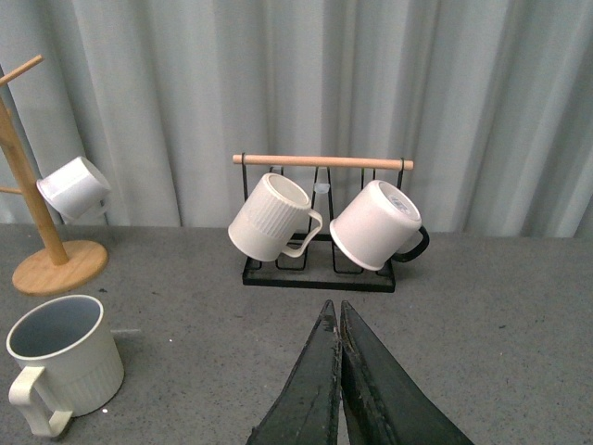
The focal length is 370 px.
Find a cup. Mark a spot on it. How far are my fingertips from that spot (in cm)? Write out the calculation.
Where the fingertips would meet: at (326, 309), depth ≈ 10.0 cm
Cup: at (69, 356), depth ≈ 32.5 cm
Ahead = object depth - fingertip depth = 32.5 - 10.0 = 22.5 cm
Right of the fingertips ≈ -21.1 cm
Down from the fingertips ≈ 9.3 cm
Distance = √(ahead² + right² + down²) = √(22.5² + (-21.1)² + 9.3²) = 32.2 cm
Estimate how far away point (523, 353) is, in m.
0.441
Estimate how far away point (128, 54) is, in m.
0.535
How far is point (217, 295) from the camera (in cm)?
53.6
